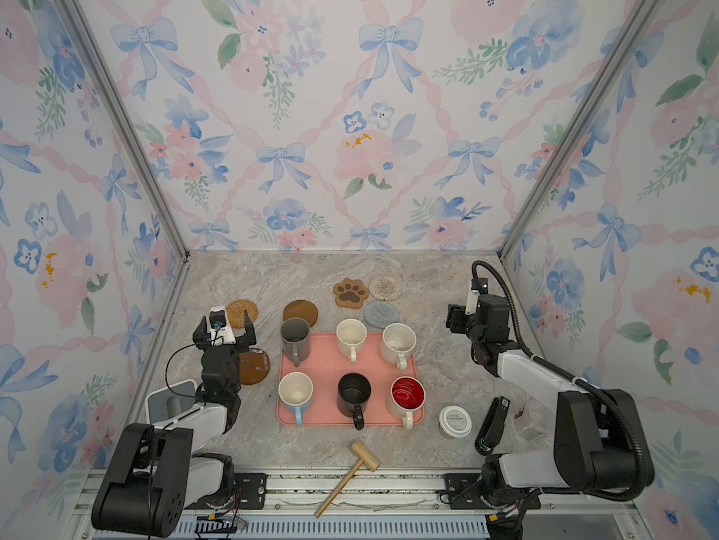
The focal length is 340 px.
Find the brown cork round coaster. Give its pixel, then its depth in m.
(298, 309), 1.065 m
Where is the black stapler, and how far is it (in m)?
(490, 433), 0.796 m
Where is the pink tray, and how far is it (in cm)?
(326, 363), 94.9 cm
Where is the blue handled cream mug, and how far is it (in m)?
(296, 391), 0.893 m
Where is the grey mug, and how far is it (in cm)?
(296, 331), 89.5 cm
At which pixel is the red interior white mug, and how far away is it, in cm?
(405, 397), 87.3 cm
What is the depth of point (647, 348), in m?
0.698
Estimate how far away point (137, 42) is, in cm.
76.3
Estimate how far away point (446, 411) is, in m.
0.797
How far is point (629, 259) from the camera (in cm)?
75.4
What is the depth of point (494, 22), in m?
0.742
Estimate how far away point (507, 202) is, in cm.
110.3
